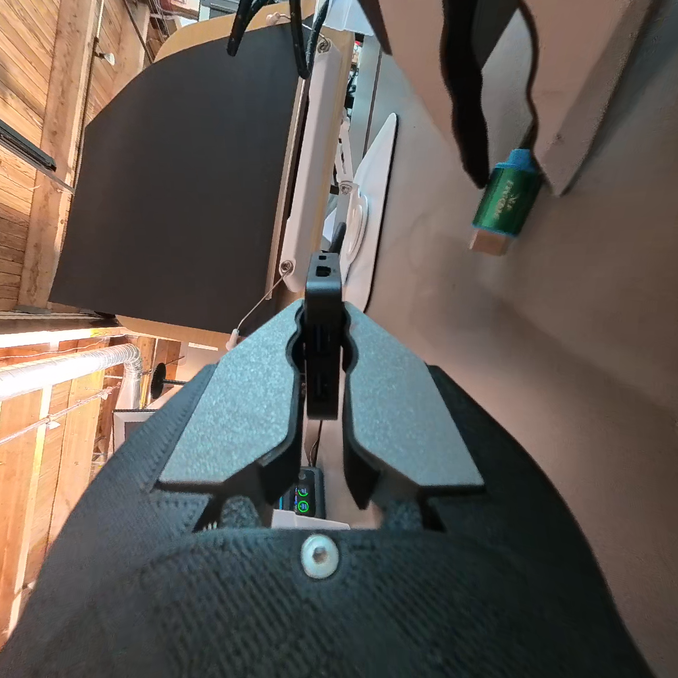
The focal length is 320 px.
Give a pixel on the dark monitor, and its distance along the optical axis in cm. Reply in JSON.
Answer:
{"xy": [174, 220], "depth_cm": 31.7}

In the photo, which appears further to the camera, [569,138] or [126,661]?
[569,138]

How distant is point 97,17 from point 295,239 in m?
5.67

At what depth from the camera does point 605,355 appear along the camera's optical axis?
0.10 meters

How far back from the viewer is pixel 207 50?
1.022 feet

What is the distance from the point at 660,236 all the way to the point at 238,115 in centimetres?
32.8

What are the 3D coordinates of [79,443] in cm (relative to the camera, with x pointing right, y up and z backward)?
(-383.3, -154.0, -455.8)

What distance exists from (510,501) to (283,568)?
0.144ft

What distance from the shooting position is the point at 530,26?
0.09m

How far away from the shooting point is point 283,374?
0.09 m

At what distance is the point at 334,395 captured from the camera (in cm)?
12.6

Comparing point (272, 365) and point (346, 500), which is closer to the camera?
point (272, 365)

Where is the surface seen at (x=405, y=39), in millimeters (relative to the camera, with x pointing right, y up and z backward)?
(22, 103, -109)

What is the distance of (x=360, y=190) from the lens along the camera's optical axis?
0.43 meters

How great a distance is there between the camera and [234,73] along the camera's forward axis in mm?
299

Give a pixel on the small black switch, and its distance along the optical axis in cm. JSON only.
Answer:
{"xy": [323, 294], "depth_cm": 10.9}

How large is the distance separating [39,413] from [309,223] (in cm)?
457.3

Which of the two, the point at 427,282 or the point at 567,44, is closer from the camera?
the point at 567,44

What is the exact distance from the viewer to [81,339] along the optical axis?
13.353 ft
